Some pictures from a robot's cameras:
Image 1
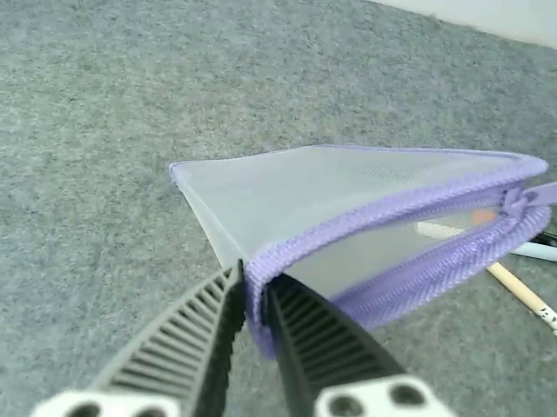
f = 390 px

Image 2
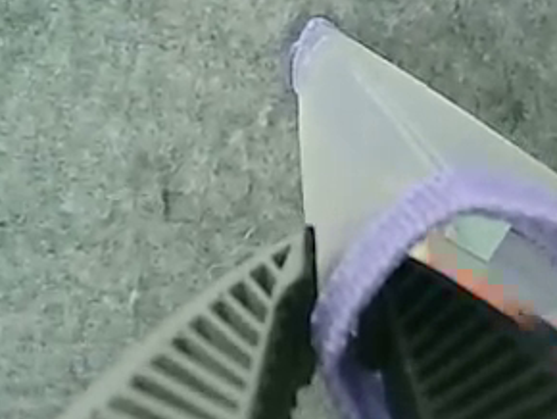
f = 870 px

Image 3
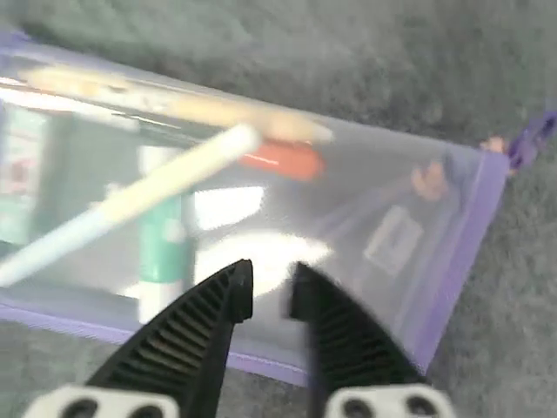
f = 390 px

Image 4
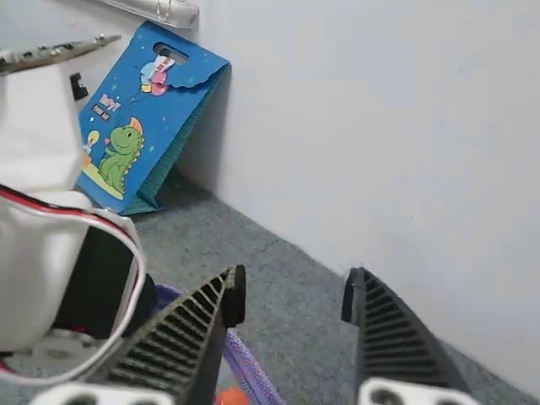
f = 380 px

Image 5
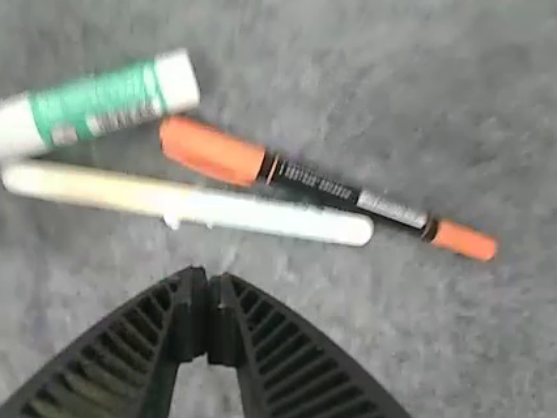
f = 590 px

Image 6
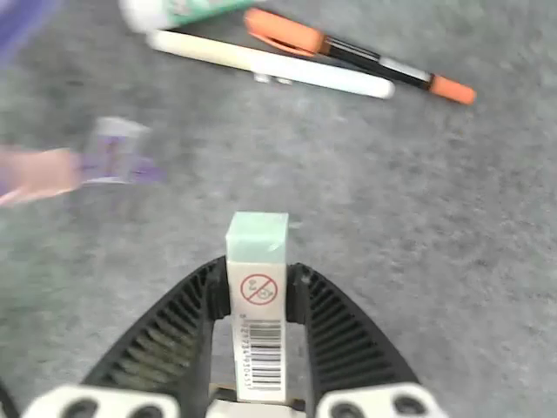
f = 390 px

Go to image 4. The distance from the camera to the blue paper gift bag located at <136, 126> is 604 mm.
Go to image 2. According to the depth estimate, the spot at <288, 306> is 120 mm from the camera.
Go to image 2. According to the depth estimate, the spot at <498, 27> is 268 mm from the camera.
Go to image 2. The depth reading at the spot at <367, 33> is 263 mm.
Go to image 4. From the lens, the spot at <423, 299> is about 479 mm away.
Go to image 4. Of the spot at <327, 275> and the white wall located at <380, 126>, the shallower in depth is the white wall located at <380, 126>.
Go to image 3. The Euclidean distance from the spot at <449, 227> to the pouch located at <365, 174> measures 49 mm.
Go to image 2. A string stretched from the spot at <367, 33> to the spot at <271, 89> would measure 34 mm.
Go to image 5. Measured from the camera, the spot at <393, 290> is 247 mm away.
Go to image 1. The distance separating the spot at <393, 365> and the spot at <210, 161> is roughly 212 mm.
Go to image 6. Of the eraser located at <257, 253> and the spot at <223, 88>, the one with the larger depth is the spot at <223, 88>.
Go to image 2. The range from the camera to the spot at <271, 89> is 263 mm.
